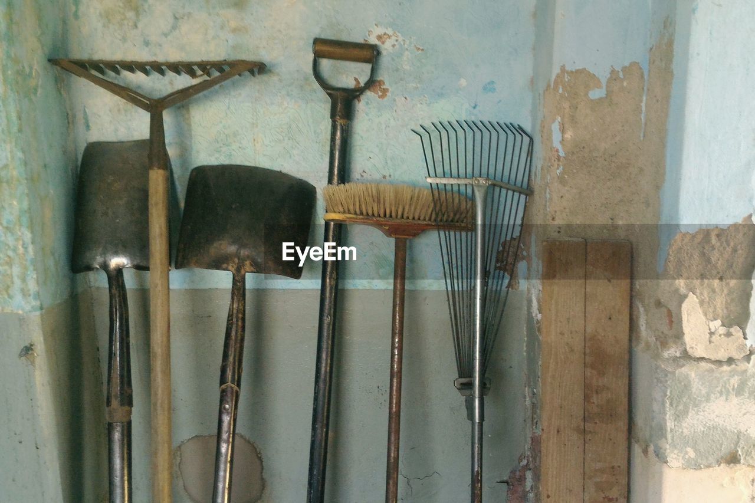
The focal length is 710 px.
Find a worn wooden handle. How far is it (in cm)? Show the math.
Pixel: (158, 337)
Edges: (158, 169), (161, 502)
Size in the image = sqrt((161 - 158)**2 + (502 - 169)**2) = 333 px
Actual size ~ 62.3 cm
Depth = focal length * actual size / size in the image = 710 * 62.3 / 333 = 132.8 cm
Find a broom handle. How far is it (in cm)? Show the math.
Pixel: (396, 367)
Edges: (391, 500), (401, 238)
Size in the image = sqrt((401 - 391)**2 + (500 - 238)**2) = 262 px
Actual size ~ 51.0 cm
Depth = focal length * actual size / size in the image = 710 * 51.0 / 262 = 138.2 cm
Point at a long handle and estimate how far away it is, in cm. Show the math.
Pixel: (479, 347)
Edges: (476, 502), (481, 184)
Size in the image = sqrt((481 - 476)**2 + (502 - 184)**2) = 318 px
Actual size ~ 59.8 cm
Depth = focal length * actual size / size in the image = 710 * 59.8 / 318 = 133.5 cm
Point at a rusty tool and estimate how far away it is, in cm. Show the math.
Pixel: (483, 247)
Edges: (474, 502), (480, 121)
Size in the image = sqrt((480 - 474)**2 + (502 - 121)**2) = 381 px
Actual size ~ 76.6 cm
Depth = focal length * actual size / size in the image = 710 * 76.6 / 381 = 142.7 cm
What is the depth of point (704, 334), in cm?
113.1
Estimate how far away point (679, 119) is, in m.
1.145
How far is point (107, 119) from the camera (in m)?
1.416
